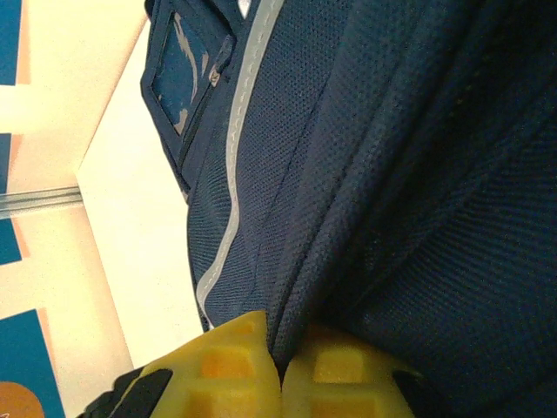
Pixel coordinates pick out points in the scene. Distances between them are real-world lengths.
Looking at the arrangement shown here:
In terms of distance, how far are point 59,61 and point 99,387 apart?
0.651 meters

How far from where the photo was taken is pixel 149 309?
1.958 feet

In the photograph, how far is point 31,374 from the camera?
670 millimetres

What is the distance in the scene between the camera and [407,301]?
6.6 centimetres

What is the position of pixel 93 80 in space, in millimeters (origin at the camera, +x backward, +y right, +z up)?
(-497, -269, 188)

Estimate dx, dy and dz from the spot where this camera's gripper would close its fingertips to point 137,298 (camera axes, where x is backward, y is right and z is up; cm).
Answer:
(-53.7, -25.9, -13.1)

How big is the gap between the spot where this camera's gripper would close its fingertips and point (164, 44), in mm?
305

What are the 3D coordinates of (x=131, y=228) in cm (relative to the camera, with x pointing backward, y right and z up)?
(-58.8, -25.0, -3.4)

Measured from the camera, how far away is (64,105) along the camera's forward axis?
52.6 cm

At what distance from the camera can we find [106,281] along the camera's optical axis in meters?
0.806

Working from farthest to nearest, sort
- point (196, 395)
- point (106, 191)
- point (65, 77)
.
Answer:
point (106, 191) → point (65, 77) → point (196, 395)

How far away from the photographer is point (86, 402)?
2.315ft

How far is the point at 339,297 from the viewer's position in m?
0.072

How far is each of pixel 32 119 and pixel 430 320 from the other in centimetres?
64.2

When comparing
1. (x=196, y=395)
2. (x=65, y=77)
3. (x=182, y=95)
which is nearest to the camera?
(x=196, y=395)

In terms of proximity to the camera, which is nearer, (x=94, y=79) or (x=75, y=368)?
(x=94, y=79)

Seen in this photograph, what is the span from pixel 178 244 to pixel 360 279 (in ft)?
1.418

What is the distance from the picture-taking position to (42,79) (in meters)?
0.460

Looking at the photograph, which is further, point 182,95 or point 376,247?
point 182,95

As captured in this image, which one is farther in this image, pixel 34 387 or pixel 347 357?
pixel 34 387

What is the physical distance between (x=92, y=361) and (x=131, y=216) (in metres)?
0.388

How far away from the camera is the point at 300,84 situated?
0.274 ft

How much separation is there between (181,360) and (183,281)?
436 mm

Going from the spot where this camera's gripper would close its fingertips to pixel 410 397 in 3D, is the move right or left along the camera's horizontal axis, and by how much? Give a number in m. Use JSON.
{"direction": "right", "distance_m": 0.021}

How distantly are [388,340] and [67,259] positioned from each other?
34.34 inches

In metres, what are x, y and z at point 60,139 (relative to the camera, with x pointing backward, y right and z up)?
(-0.608, -0.388, 0.124)

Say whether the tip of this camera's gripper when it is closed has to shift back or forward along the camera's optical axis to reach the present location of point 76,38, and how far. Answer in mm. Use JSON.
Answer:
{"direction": "forward", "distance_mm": 323}
